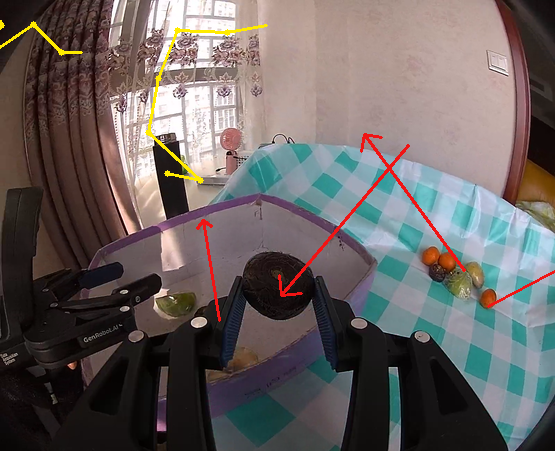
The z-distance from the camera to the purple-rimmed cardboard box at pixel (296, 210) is 13.0 in.
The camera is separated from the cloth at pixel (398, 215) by 17.7 in.
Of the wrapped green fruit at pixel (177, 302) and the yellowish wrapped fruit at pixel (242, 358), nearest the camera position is the yellowish wrapped fruit.
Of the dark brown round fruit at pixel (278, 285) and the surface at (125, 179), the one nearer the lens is the dark brown round fruit at pixel (278, 285).
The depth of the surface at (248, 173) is 15.8 in.
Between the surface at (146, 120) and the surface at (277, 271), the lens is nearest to the surface at (277, 271).
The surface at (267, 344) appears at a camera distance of 10.0 in.
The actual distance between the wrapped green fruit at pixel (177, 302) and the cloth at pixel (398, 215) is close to 19.1 in.
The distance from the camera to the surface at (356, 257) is 9.7 in.
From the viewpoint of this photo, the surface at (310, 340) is 6.1 in away.
